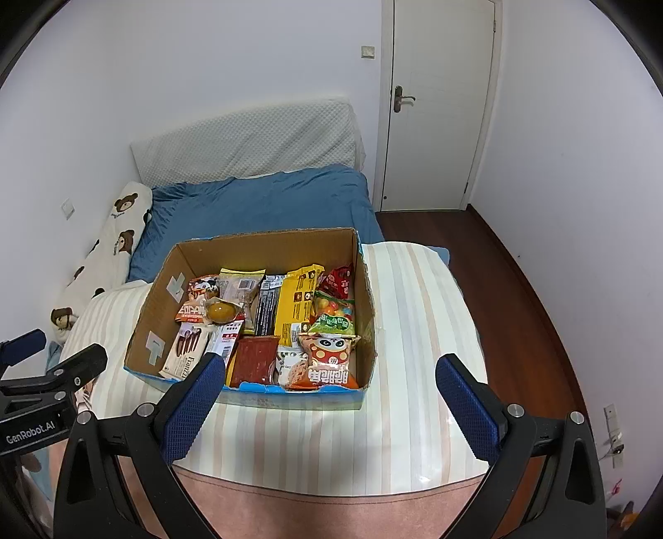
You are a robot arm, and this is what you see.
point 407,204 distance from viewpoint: 1.92m
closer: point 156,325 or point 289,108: Point 156,325
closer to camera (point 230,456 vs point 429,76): Point 230,456
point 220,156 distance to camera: 1.36m
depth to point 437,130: 1.44m
